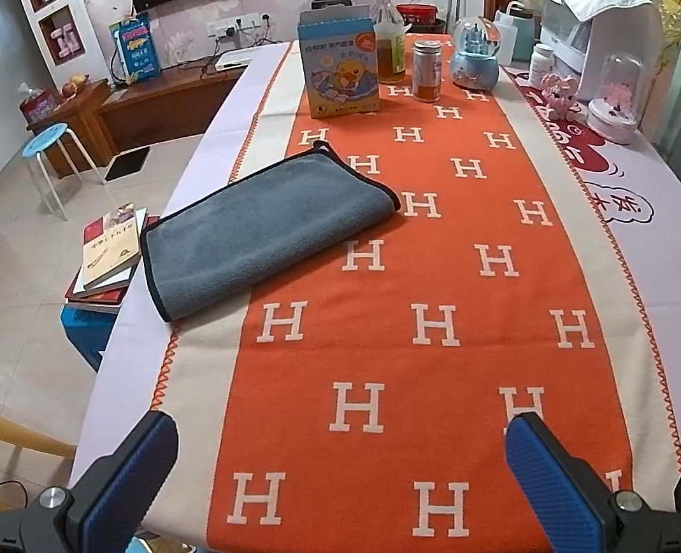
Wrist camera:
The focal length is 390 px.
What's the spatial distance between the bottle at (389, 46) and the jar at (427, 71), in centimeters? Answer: Close to 10.7 centimeters.
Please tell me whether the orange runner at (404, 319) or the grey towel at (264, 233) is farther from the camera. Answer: That would be the grey towel.
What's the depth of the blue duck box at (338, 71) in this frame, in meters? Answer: Estimated at 0.584 meters.
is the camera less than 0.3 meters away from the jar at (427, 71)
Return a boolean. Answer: false
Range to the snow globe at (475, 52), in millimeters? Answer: About 650 millimeters.
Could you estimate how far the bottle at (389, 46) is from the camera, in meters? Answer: 0.660 meters from the camera.
